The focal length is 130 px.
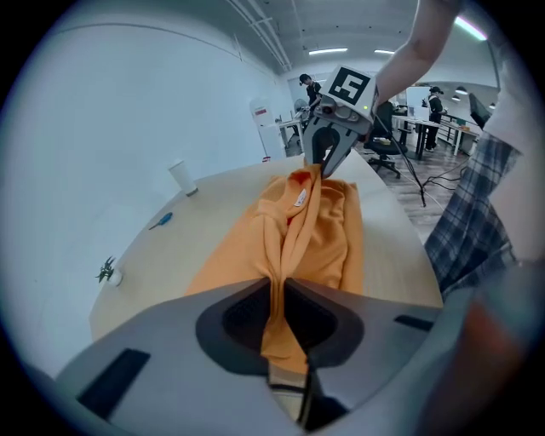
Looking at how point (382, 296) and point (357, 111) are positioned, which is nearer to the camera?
point (382, 296)

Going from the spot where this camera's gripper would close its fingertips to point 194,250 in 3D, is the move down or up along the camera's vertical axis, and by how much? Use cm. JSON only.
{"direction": "down", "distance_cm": 2.9}

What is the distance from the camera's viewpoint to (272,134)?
1.861 metres

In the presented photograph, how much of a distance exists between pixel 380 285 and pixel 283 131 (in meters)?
3.913

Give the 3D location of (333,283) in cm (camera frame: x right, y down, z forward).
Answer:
(7.4, 8.4, 14.3)

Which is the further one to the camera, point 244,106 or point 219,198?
point 244,106

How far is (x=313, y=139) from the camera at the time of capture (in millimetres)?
217

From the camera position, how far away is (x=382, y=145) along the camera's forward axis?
1.229 meters

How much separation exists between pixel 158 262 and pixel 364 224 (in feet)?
1.660

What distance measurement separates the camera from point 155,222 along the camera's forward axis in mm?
486

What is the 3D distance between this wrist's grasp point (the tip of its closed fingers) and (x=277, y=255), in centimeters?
2.0

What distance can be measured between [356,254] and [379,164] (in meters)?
2.191

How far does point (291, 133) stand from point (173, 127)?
4024 mm

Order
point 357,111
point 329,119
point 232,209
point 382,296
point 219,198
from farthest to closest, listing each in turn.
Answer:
point 219,198
point 232,209
point 329,119
point 357,111
point 382,296

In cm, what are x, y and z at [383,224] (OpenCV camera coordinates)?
(19.8, 1.4, 19.3)

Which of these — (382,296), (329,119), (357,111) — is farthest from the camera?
(329,119)

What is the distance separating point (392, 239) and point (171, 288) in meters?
0.430

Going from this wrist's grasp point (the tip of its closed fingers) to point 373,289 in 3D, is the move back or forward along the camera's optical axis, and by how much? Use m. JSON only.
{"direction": "forward", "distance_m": 0.019}

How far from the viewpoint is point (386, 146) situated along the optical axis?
1183mm

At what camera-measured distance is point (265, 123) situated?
175.7 cm

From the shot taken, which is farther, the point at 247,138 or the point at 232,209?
the point at 247,138

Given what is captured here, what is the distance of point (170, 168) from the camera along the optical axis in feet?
1.546

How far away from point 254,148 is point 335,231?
1.863 metres

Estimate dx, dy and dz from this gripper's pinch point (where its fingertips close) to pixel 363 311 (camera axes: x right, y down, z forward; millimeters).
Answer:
(40, -3, -58)

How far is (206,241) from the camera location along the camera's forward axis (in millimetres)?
291

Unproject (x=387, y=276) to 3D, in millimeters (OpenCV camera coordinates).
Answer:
(153, 82, 134)

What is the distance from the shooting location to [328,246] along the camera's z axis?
170mm
